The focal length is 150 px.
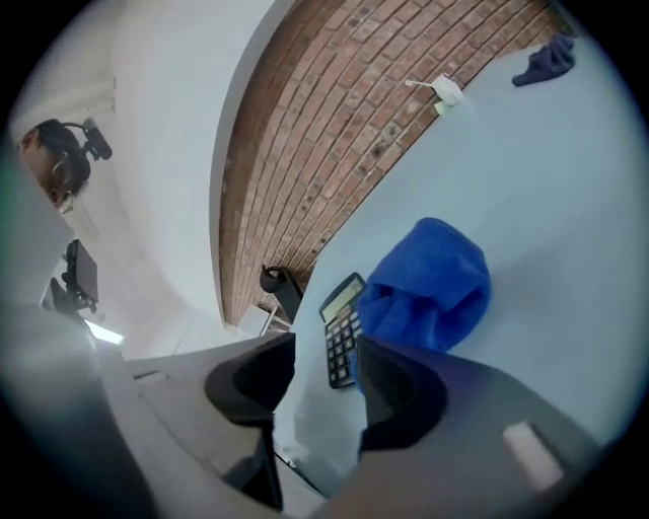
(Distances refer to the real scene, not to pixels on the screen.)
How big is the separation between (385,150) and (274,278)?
87.4 cm

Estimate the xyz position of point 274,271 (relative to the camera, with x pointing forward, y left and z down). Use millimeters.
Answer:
(1100, 374, 90)

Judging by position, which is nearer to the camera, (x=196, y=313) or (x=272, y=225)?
(x=272, y=225)

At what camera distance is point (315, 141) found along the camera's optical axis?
0.530 meters

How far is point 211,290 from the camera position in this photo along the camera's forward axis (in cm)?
153.5

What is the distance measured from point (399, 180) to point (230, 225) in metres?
1.033

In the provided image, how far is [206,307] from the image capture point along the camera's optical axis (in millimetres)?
2202

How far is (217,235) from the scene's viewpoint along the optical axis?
0.975 m

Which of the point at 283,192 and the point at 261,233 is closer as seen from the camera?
the point at 283,192

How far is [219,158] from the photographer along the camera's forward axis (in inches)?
21.90

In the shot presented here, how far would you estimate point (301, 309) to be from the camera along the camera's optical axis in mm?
621

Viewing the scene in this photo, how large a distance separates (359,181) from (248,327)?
166.9 centimetres

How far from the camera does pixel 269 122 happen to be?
1.637ft

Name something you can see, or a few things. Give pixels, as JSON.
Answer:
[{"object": "calculator", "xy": [343, 329]}]

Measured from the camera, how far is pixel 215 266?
120.5 cm

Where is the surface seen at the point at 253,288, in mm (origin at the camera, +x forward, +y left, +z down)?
(1474, 736, 301)

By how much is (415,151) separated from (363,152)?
19.7cm

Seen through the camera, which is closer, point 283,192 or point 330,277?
point 330,277
